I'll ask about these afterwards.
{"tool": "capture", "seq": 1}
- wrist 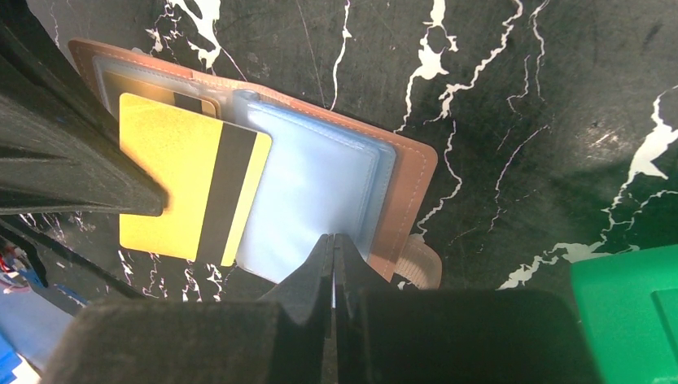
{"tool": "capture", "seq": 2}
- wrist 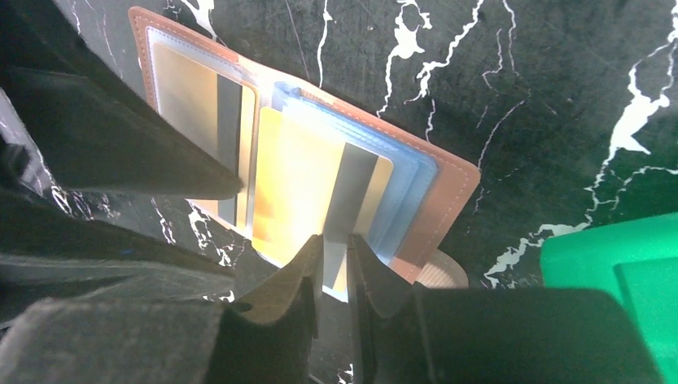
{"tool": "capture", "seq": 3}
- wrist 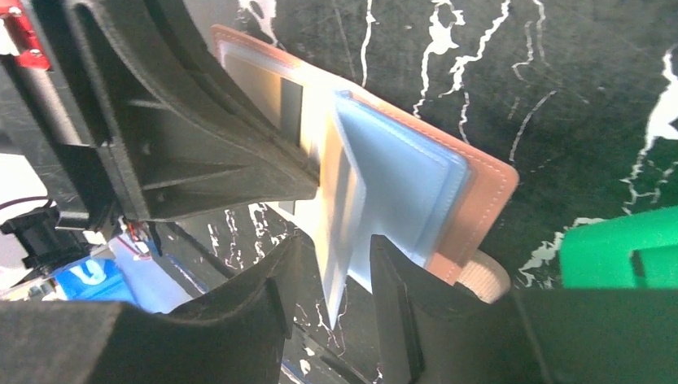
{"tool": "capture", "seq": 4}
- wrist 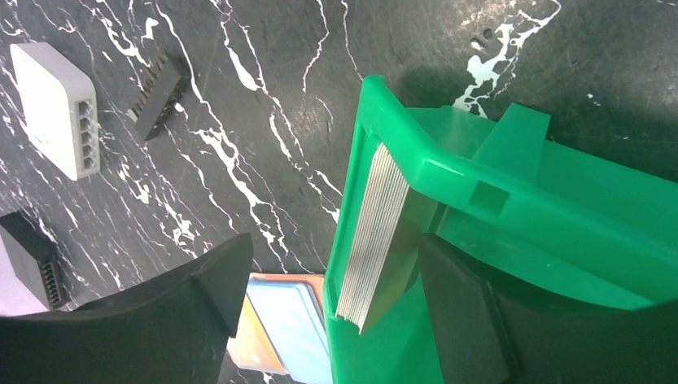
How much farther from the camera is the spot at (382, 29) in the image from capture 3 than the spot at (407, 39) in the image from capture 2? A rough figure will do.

2 cm

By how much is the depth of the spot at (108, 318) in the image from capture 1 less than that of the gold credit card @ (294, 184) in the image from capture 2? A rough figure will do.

12 cm

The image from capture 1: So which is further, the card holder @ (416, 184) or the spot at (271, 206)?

the spot at (271, 206)

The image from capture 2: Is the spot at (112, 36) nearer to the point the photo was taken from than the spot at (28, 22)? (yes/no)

no

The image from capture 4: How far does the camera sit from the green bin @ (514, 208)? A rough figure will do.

around 8 cm

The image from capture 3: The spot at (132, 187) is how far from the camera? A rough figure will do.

around 14 cm

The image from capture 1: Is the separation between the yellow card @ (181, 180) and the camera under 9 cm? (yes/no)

no

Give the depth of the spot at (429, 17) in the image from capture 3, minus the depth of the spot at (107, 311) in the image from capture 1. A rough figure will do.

8 cm

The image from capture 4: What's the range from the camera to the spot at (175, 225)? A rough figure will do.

around 31 cm

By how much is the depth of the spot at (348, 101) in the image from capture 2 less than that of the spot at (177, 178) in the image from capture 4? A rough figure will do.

14 cm

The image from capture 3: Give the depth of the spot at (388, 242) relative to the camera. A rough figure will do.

around 13 cm

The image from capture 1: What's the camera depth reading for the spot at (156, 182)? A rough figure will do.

around 14 cm

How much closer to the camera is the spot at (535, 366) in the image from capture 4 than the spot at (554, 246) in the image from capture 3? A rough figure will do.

6 cm

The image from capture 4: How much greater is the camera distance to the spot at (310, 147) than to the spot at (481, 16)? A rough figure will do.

around 7 cm

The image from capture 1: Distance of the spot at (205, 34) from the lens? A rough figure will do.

around 14 cm

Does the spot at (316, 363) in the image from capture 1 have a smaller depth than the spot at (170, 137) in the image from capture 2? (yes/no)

yes

